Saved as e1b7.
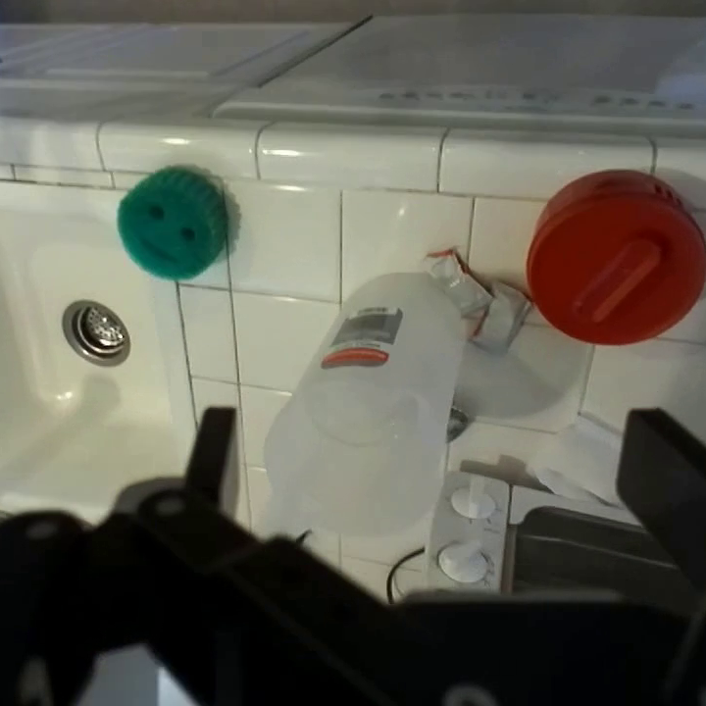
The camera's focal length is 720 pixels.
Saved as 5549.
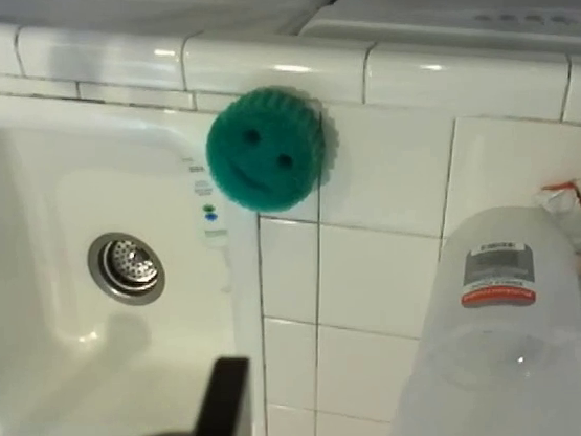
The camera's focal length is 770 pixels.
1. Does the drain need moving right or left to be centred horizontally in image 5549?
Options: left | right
right
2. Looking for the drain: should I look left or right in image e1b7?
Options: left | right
left
